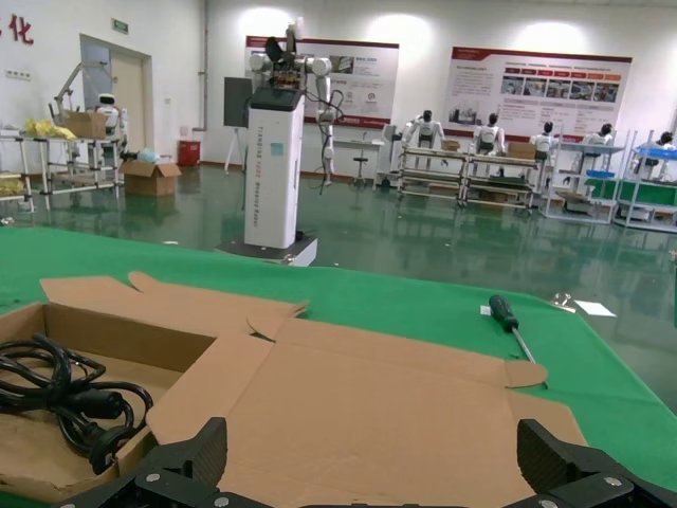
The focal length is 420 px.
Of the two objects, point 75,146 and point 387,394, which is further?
point 75,146

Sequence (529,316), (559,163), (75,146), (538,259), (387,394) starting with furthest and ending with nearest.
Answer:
1. (559,163)
2. (75,146)
3. (538,259)
4. (529,316)
5. (387,394)

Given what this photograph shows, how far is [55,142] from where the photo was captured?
4608 millimetres

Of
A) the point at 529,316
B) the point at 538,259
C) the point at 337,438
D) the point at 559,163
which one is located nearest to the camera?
the point at 337,438

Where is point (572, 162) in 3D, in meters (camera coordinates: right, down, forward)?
(3.304, -1.339, 5.856)

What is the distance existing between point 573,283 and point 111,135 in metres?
5.050

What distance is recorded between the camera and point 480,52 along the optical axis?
6.011m

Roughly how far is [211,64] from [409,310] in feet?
23.618

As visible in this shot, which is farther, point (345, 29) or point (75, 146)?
point (345, 29)

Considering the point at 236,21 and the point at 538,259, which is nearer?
the point at 538,259

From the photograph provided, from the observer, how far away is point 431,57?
6.144 metres

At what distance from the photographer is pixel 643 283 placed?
11.462 ft

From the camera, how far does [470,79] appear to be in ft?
20.125

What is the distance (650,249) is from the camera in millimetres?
4546

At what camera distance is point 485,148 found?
19.605 feet

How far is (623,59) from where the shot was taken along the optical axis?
5.717 metres

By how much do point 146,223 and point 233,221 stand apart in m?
0.814

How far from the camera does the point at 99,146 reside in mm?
4779

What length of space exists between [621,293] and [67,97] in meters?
6.208

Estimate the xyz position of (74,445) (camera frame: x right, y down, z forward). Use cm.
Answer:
(-22.2, 15.7, 34.1)

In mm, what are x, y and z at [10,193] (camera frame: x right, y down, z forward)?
(-3127, -599, 3872)

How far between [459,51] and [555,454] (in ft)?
22.568

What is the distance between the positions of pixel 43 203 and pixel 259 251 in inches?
119.96
